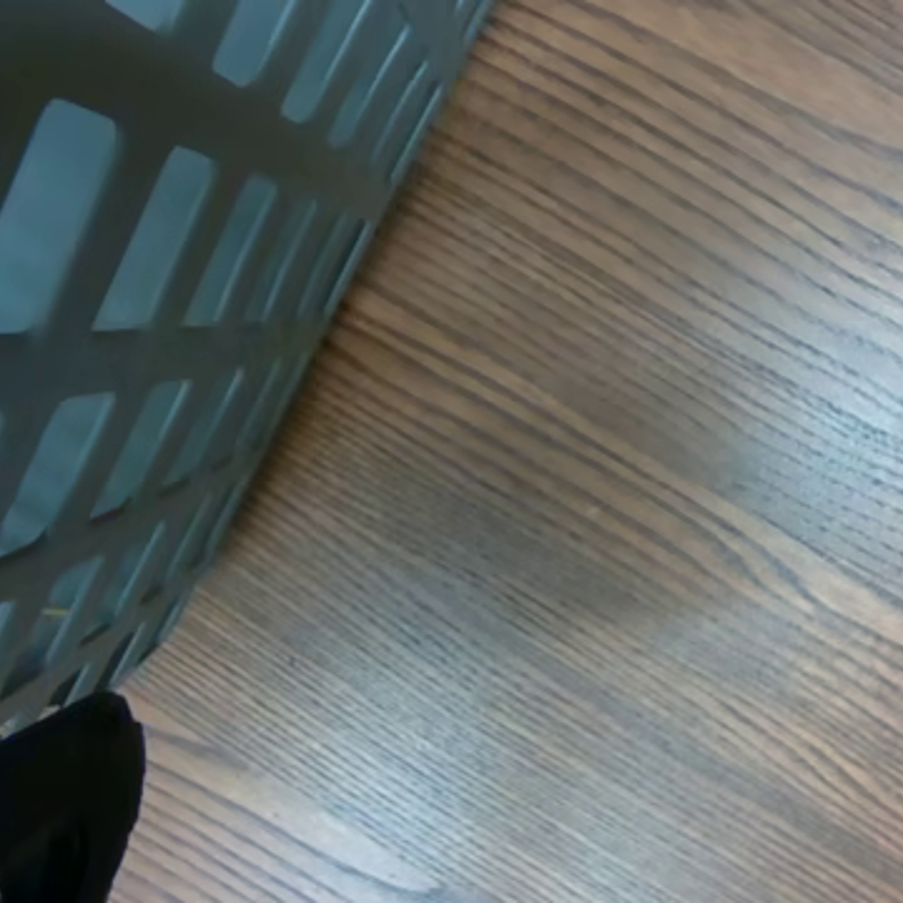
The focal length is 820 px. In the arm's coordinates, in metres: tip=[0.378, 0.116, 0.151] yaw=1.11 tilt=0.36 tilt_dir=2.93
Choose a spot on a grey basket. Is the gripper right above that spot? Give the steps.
Grey basket: pixel (23, 460)
Spot straight below the gripper: (606, 508)
Offset right in the picture ~ -0.072 m
Offset up in the picture ~ 0.031 m
Picture right, in the arm's axes = (cos(yaw), sin(yaw)) = (cos(1.11), sin(1.11)) = (0.445, 0.896)
Picture up, in the arm's axes = (-sin(yaw), cos(yaw)) = (-0.896, 0.445)
Move = offset right * picture right + offset up * picture up = -0.072 * (0.445, 0.896) + 0.031 * (-0.896, 0.445) = (-0.060, -0.051) m
New position = tip + move = (0.378, 0.116) + (-0.060, -0.051) = (0.318, 0.065) m
Length of the move = sqrt((-0.060)**2 + (-0.051)**2) = 0.079 m
Lined up (within 0.02 m)? 0.079 >= 0.02, so no
